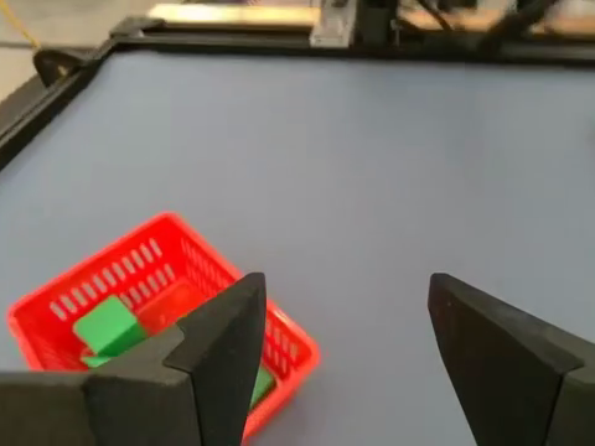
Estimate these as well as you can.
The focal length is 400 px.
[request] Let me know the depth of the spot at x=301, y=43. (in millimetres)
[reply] 528 millimetres
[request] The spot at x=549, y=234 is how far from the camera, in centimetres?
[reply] 31 centimetres
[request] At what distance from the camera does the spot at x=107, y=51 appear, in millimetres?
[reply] 559 millimetres
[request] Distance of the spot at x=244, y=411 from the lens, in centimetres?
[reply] 9 centimetres
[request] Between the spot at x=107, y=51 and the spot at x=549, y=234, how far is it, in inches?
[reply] 23 inches
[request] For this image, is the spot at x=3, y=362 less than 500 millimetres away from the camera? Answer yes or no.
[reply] Yes
